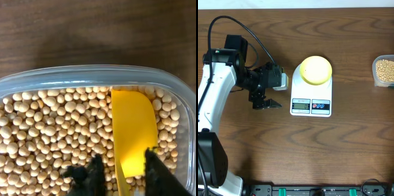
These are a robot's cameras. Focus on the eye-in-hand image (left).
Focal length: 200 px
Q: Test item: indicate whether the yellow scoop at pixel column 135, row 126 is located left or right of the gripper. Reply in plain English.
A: Confirmed: right.
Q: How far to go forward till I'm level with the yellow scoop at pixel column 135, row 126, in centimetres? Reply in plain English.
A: Looks like 4.0 cm.
